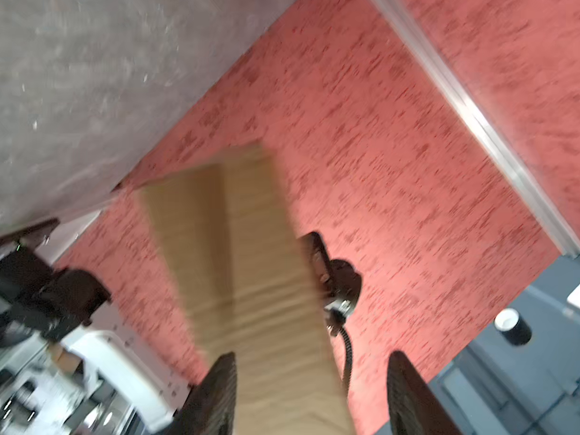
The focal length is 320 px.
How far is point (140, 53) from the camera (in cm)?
35.7
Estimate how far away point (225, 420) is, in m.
0.082
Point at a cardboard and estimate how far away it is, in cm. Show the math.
Pixel: (298, 376)
Edges: (201, 348), (321, 304)
Span in the image = √((321 − 201)² + (348 − 304)²) = 128 px
Actual span ≈ 4.0 cm
Depth = focal length × actual span ÷ span in the image = 320 × 4.0 ÷ 128 = 10.0 cm
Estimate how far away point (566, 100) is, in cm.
53.6
